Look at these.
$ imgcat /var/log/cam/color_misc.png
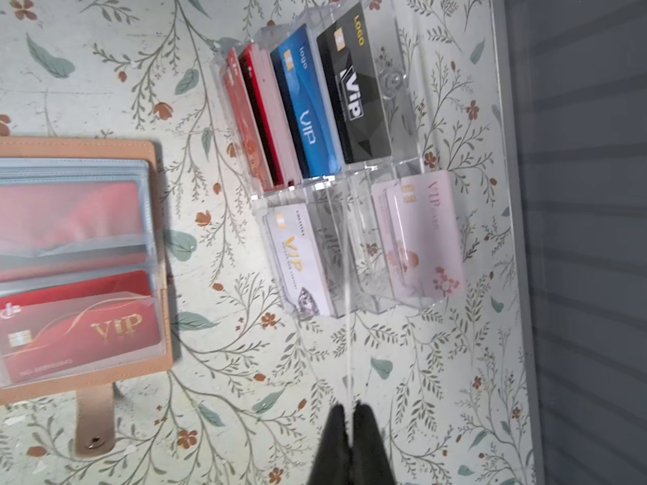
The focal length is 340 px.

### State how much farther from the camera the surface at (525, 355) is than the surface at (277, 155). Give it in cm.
About 21.6 cm.

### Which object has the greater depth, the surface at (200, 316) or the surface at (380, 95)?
The surface at (200, 316).

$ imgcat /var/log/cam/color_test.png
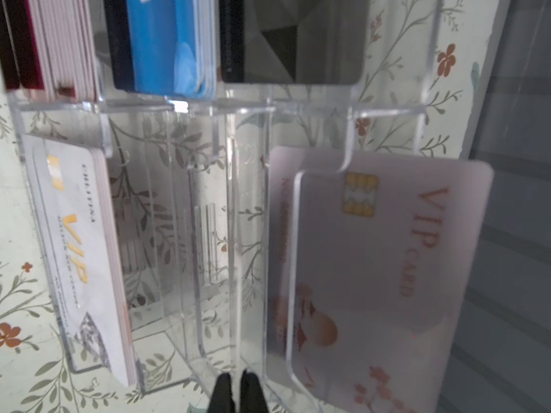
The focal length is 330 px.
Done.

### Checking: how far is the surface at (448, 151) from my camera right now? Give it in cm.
About 26.5 cm.

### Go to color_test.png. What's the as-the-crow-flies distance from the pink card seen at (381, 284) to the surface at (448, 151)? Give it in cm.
About 20.6 cm.

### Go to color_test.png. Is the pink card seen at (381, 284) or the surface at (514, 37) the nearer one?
The pink card seen at (381, 284).

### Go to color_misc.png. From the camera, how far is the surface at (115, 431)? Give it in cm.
About 24.5 cm.

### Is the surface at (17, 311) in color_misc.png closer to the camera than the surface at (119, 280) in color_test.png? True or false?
False.

